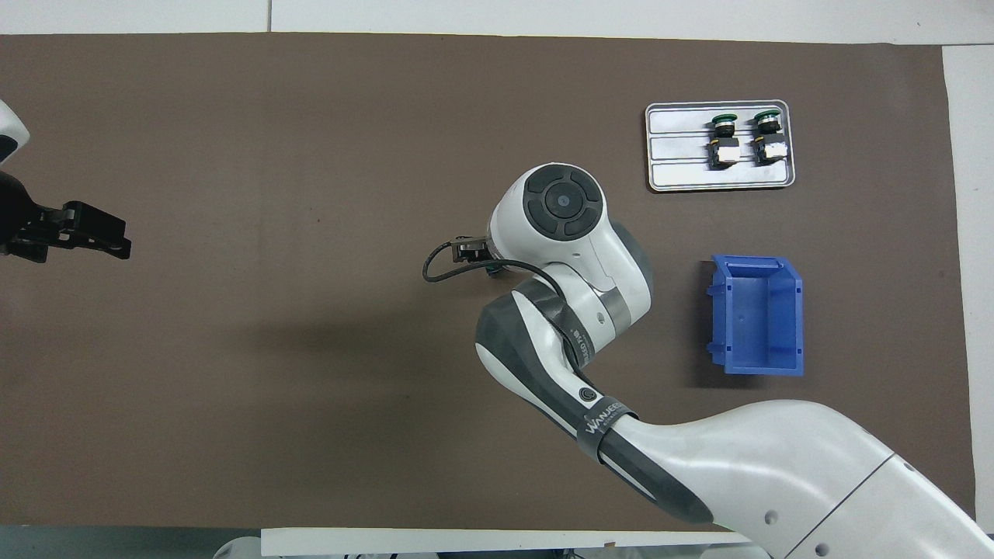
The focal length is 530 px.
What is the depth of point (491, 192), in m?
0.872
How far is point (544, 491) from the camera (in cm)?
82.2
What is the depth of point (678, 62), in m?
0.885
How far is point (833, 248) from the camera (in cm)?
85.2
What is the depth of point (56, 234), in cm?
49.5
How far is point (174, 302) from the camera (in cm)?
84.3
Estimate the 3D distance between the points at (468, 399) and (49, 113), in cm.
83.6
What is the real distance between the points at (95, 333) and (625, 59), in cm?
96.3
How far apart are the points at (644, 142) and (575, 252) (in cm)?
49.9
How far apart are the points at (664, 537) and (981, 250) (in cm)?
68.5
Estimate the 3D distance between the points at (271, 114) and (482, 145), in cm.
35.1
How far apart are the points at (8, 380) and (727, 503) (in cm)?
103.8
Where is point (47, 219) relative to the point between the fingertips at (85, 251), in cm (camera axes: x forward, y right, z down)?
-9.6, 4.0, -2.4
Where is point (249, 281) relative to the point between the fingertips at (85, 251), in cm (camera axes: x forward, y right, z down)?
26.8, 5.3, 3.4
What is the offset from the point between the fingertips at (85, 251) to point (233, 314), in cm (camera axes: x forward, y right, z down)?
26.5, 2.8, 8.6
